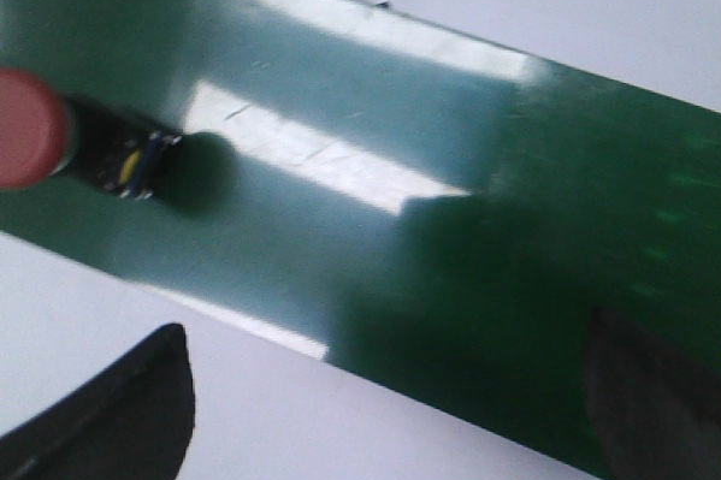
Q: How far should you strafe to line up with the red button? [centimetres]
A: 11.0 left
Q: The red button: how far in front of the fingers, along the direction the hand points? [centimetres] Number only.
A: 8.2
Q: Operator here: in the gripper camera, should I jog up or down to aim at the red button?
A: up
